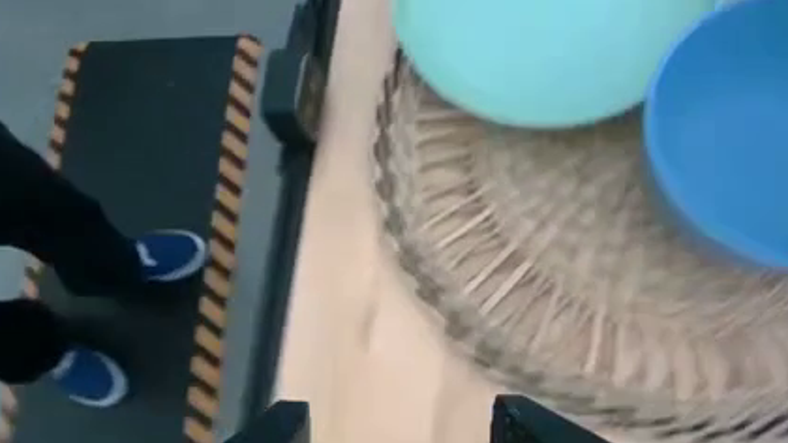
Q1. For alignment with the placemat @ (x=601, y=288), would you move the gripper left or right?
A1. Right, that's it.

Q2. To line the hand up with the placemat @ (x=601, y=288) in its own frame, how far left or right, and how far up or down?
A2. Move the gripper 5.5 inches right and 2.4 inches down.

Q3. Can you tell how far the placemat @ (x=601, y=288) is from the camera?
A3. Roughly 14.2 inches.

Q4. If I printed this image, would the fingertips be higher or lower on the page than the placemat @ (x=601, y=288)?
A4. In the image, the fingertips appear lower than the placemat @ (x=601, y=288).

